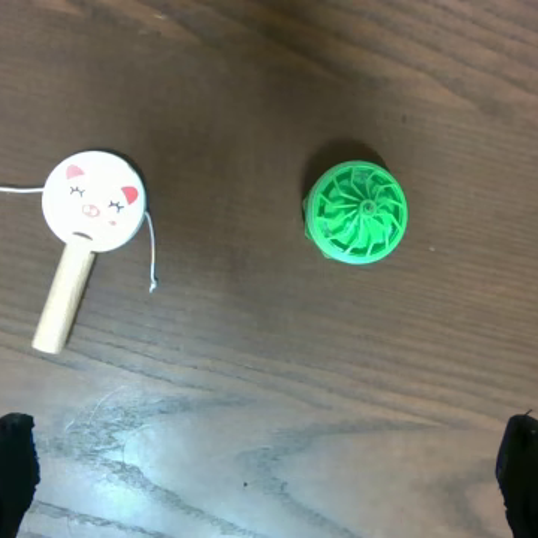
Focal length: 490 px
Set the gripper width for the green disc: how wide is it? -> 5 centimetres.
